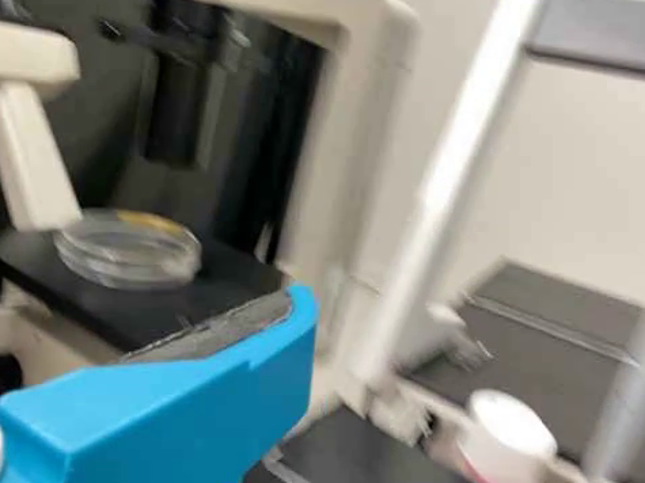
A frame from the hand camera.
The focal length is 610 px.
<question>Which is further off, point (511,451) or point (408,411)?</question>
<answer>point (408,411)</answer>
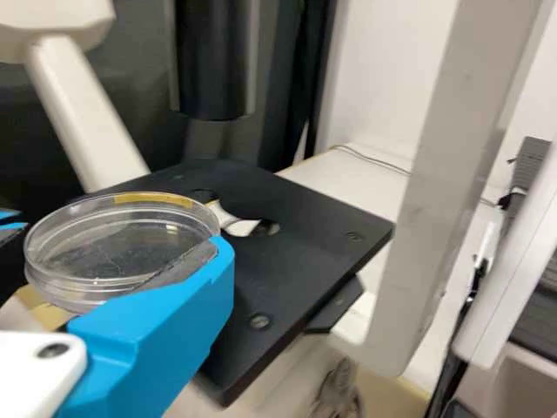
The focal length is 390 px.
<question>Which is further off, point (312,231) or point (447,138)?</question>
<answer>point (312,231)</answer>
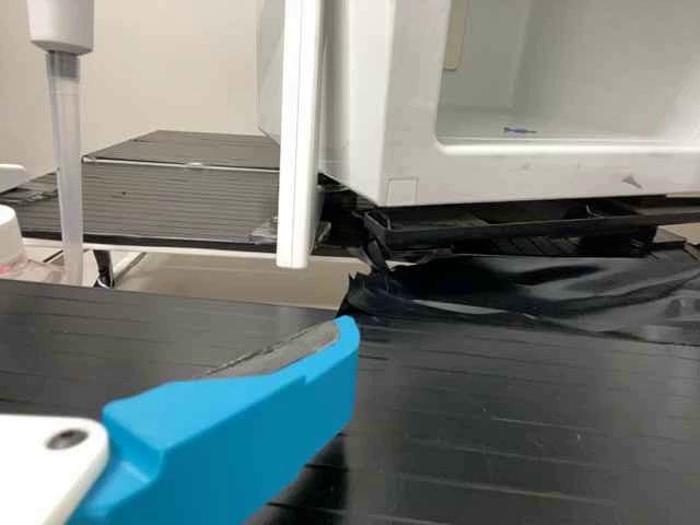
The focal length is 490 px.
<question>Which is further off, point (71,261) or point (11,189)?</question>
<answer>point (11,189)</answer>
